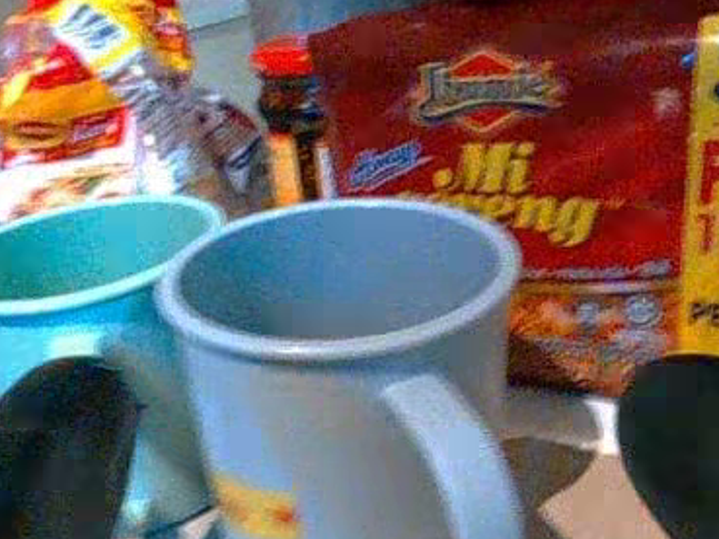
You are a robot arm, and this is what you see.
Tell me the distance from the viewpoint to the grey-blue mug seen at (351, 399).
About 150mm
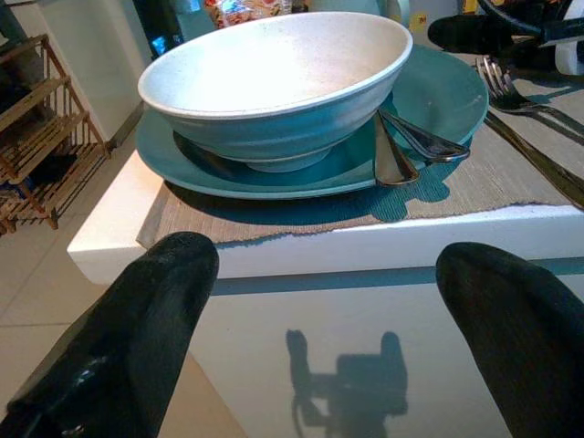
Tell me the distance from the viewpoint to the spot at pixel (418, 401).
About 397mm
